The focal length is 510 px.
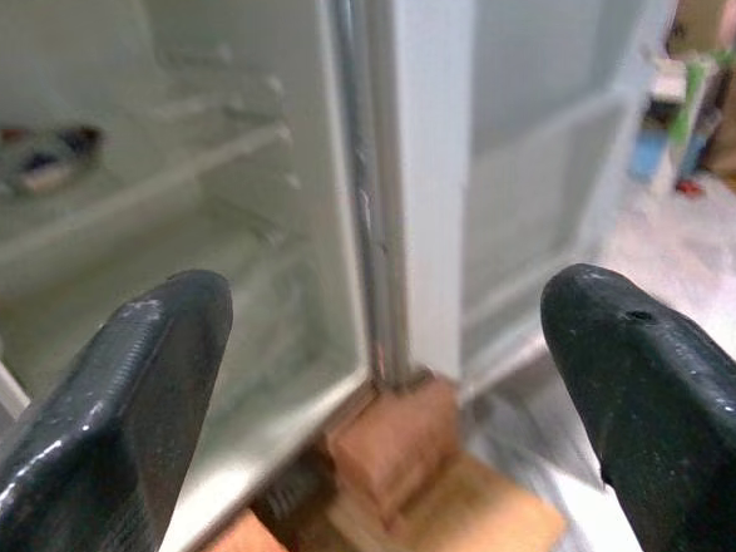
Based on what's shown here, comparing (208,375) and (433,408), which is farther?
(433,408)

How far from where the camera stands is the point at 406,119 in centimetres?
57.1

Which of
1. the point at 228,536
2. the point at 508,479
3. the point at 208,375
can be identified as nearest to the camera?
the point at 208,375

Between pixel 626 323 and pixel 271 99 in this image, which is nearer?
pixel 626 323

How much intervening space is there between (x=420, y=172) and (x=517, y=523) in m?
0.638

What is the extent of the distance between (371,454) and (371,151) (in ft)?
1.519

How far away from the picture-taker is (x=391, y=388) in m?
0.864

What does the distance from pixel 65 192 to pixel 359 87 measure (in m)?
0.337

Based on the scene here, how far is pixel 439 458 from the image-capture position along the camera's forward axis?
0.955 metres

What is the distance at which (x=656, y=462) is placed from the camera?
6.9 cm

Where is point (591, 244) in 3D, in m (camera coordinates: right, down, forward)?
(0.406, -0.058, 0.930)

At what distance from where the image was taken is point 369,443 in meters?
0.796

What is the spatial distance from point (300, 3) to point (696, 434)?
0.574m

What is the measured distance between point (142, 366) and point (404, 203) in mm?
596

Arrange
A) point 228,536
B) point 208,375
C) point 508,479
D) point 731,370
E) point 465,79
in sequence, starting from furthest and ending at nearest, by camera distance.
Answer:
1. point 508,479
2. point 228,536
3. point 465,79
4. point 208,375
5. point 731,370

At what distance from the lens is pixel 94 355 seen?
65 mm

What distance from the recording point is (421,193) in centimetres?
62.4

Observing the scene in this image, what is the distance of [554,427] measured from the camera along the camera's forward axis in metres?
1.015

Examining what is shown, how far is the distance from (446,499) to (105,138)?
0.787 metres

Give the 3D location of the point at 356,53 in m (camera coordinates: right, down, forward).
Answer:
(-0.012, -0.228, 0.517)

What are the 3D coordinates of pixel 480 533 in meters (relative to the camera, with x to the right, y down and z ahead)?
(0.190, 0.436, 0.865)

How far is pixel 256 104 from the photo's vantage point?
0.648 metres

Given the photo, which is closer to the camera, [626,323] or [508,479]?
[626,323]
